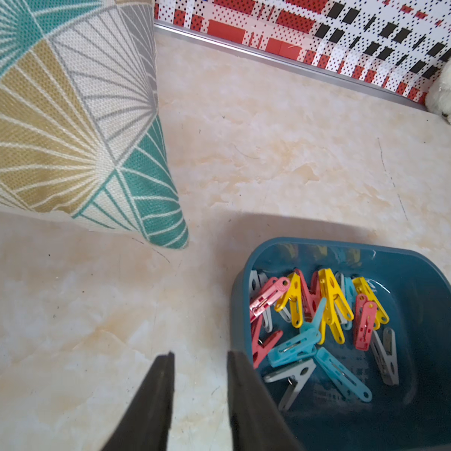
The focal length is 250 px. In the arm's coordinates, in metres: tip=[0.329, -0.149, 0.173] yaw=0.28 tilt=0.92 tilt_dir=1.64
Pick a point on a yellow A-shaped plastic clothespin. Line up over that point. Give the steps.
Yellow A-shaped plastic clothespin: pixel (291, 296)
Spot straight below the gripper: (154, 353)
Gap right in the image ~ 0.142 m
Gap up in the image ~ 0.051 m
Image right, in the arm's axes = (cos(yaw), sin(yaw)) = (cos(0.28), sin(0.28)) = (0.961, 0.276)
Image up, in the arm's axes = (-sin(yaw), cos(yaw)) = (-0.276, 0.961)
Move = gap right * image right + gap up * image up = 0.142 * (0.961, 0.276) + 0.051 * (-0.276, 0.961) = (0.122, 0.088) m
New position = tip + move = (0.329, -0.149) + (0.122, 0.088) = (0.451, -0.061) m
Length of the move = sqrt(0.122**2 + 0.088**2) = 0.150 m
Already lined up (within 0.02 m)? 0.150 >= 0.02, so no
